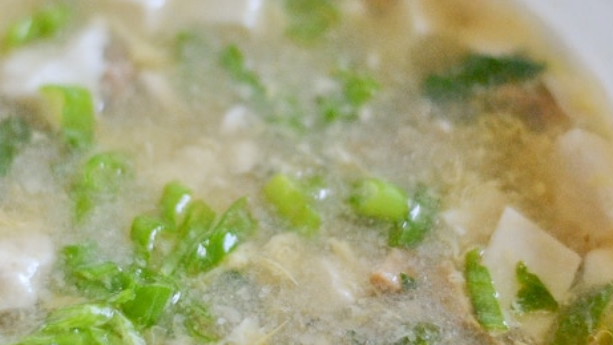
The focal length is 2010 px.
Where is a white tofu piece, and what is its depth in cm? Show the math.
Pixel: (531, 255)
Opposite edges: (491, 237), (572, 281)
Size in the image = √((572 − 491)² + (281 − 237)²) = 92 px
Real size ≈ 1.7 cm
Distance from the camera = focal length × real size ÷ size in the image = 2010 × 1.7 ÷ 92 = 37.1 cm
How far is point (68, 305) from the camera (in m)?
0.353
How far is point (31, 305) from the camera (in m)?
0.353
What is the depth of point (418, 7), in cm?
40.3
